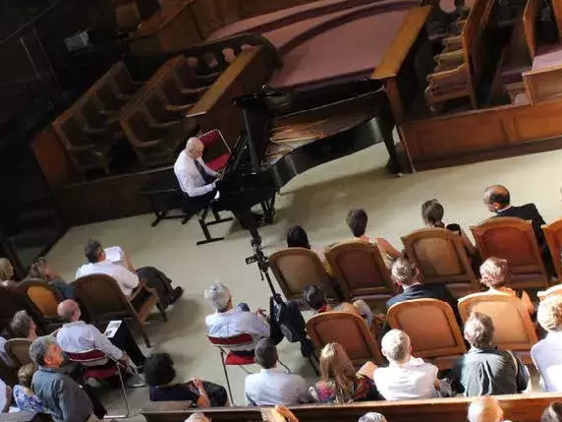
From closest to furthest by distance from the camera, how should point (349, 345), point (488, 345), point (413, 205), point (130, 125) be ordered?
point (488, 345), point (349, 345), point (413, 205), point (130, 125)

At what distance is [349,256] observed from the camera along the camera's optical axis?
6.40 meters

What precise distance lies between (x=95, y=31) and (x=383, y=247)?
7658 millimetres

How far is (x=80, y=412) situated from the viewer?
566 cm

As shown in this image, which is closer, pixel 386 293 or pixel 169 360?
pixel 169 360

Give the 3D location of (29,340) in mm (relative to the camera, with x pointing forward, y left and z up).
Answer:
(6405, 1875, -969)

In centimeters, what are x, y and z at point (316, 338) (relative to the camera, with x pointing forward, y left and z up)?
(581, -24, -85)

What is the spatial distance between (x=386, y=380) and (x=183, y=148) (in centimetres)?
578

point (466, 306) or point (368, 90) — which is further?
point (368, 90)

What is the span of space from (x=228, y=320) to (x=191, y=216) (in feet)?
11.0

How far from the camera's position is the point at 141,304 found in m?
7.61

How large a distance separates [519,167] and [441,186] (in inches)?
27.6

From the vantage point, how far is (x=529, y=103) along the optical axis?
26.6 ft

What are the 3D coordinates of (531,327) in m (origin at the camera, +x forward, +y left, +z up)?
(5.11, -1.43, -0.67)

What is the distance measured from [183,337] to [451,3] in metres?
6.12

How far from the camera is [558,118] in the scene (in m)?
8.09

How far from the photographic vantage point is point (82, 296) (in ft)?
24.0

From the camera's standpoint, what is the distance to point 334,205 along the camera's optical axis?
8.72 m

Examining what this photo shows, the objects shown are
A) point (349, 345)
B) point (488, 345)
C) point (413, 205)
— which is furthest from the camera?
point (413, 205)

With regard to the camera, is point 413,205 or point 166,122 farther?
point 166,122

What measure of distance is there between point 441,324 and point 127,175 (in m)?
5.45

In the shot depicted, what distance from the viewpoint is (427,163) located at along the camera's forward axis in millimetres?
8707

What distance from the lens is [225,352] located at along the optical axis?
274 inches
